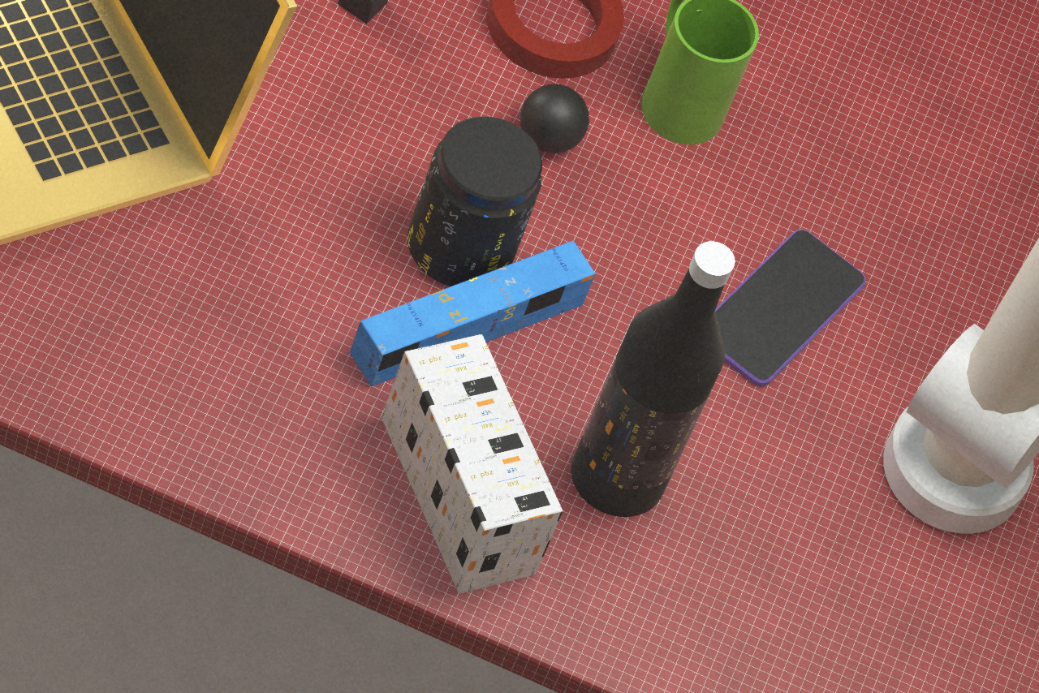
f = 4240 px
Question: I need the actual distance from the box at pixel column 475, row 309 to the phone at pixel column 785, row 306, not the on-screen one. Answer in a sentence.
Answer: I'd say 0.3 meters.

Question: Say the depth of the spot at column 859, row 411. Tell me briefly.
Answer: Estimated at 3.4 meters.

Question: Where along the depth axis is the phone at pixel column 785, row 306, counting from the camera? Tell me briefly.
Answer: 3.4 meters from the camera.

Question: The jar at pixel column 475, row 200 is how far from the camera? Tell me briefly.
Answer: 3.3 meters, roughly.

Question: What's the range from the camera to the box at pixel column 475, row 309? Answer in a sentence.
Answer: It's roughly 3.3 meters from the lens.

Question: Estimate the distance that separates the spot at column 859, row 411 and the spot at column 415, row 597. Tell me briefly.
Answer: Somewhere around 0.4 meters.

Question: distance from camera to the mug at pixel column 699, row 68? Tell me briefly.
Answer: Looks like 3.4 meters.

Question: Estimate the distance from the camera to the spot at column 523, row 432. Answer in a sentence.
Answer: It's 3.2 meters away.

